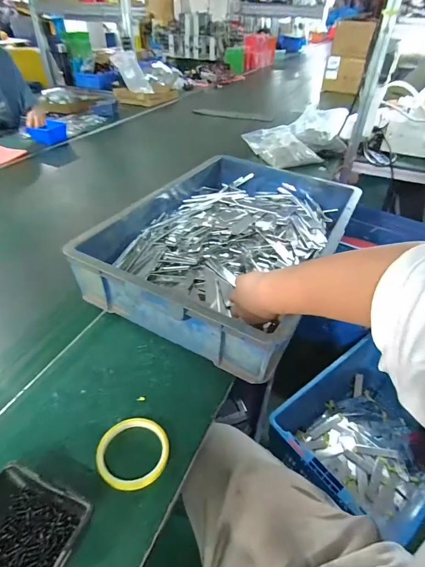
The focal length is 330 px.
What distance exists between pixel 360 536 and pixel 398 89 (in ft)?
5.26

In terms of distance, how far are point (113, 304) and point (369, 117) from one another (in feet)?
4.25

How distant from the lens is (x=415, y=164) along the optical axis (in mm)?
1430

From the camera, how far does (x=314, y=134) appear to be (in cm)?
138.9

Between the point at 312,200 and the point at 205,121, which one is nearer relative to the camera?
the point at 312,200

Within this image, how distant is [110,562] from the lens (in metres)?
0.36

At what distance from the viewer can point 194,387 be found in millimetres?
506

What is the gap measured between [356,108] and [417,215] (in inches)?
25.27

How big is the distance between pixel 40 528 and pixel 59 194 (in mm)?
1208

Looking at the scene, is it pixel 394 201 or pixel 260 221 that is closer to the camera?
pixel 260 221

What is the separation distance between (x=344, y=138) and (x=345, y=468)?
1.28m

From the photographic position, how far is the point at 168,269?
2.303ft

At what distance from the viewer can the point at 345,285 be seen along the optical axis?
40.7 cm

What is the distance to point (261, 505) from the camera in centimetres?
50.2

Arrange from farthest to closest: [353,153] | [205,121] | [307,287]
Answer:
[205,121]
[353,153]
[307,287]

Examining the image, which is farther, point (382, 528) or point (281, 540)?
point (382, 528)

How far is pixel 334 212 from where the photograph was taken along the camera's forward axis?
88.5 centimetres

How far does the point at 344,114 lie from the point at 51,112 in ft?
5.98

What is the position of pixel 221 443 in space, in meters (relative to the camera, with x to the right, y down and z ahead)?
(0.015, 0.288, 0.594)

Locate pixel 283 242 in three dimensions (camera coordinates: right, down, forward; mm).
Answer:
(166, -97, 769)

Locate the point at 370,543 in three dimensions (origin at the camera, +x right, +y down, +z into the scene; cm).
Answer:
(21.1, 34.7, 43.9)

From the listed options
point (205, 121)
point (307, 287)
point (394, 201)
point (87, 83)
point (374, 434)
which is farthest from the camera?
point (87, 83)

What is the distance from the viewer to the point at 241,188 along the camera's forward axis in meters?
0.94
